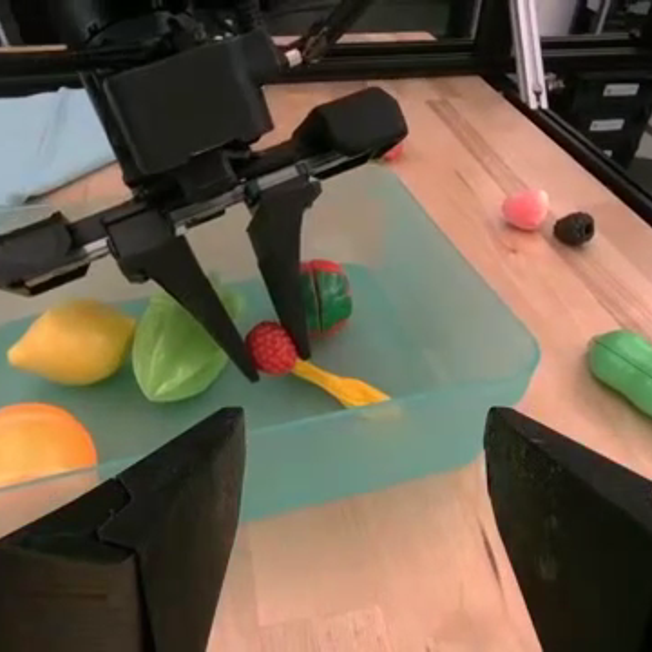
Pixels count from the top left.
Input: To line the yellow lemon up horizontally with the tupperware in the image, which way should it slide, left or right?
Output: right
Input: If the arm swaps the places of the yellow lemon and the tupperware, which way does the tupperware travel in the image, left or right?
Output: left
